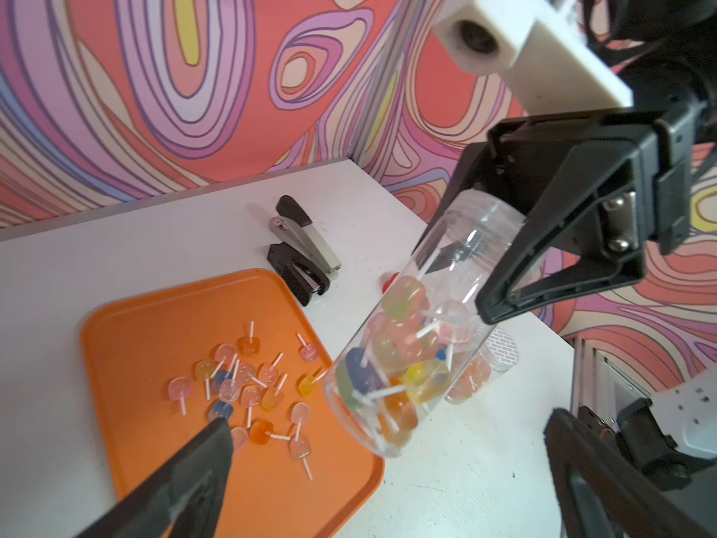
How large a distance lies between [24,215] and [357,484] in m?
0.510

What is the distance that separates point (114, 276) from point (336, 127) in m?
0.571

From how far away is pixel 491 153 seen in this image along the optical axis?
0.594 ft

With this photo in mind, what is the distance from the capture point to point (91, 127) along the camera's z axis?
400 mm

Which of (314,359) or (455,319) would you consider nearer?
(455,319)

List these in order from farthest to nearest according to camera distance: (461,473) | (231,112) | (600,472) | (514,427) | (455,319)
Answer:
1. (231,112)
2. (514,427)
3. (461,473)
4. (455,319)
5. (600,472)

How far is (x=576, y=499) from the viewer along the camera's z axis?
0.250ft

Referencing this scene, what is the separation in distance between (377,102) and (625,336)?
2.609 feet

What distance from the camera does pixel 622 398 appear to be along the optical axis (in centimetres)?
60.3

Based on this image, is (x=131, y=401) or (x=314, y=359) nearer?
(x=131, y=401)

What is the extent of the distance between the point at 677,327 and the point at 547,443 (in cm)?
77.1

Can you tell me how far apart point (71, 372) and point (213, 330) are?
12.7cm

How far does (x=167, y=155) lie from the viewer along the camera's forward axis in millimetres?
494

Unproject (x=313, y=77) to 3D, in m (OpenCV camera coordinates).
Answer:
(-0.090, -0.364, 0.613)

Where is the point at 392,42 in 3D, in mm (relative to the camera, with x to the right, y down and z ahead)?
(85, -514, 716)

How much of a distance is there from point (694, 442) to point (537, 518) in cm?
20.3

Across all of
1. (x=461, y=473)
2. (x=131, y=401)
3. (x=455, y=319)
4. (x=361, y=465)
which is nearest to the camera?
(x=455, y=319)

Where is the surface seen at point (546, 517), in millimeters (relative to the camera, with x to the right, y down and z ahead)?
(247, 306, 385)

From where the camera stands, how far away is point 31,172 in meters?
0.383

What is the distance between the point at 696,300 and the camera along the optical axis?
542 mm

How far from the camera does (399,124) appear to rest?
782mm

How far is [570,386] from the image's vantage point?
22.29 inches

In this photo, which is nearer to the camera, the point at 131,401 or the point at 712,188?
the point at 131,401
